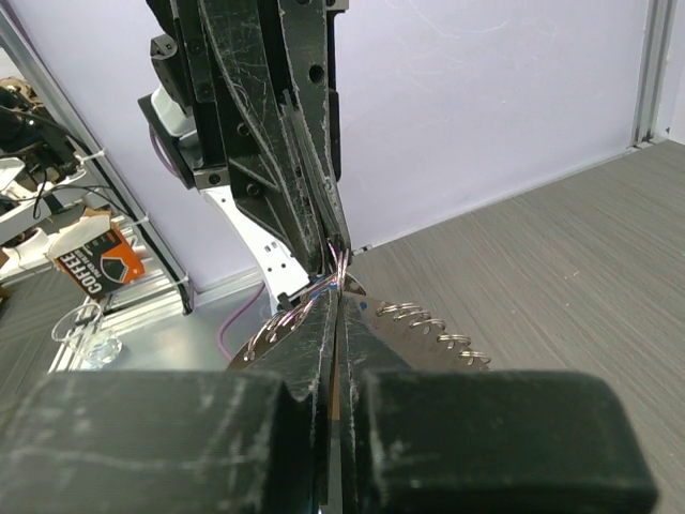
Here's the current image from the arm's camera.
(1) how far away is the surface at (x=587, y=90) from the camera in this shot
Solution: 81.5 centimeters.
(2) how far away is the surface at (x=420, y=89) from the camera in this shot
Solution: 74.8 centimeters.
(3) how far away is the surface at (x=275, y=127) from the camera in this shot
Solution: 16.7 centimeters.
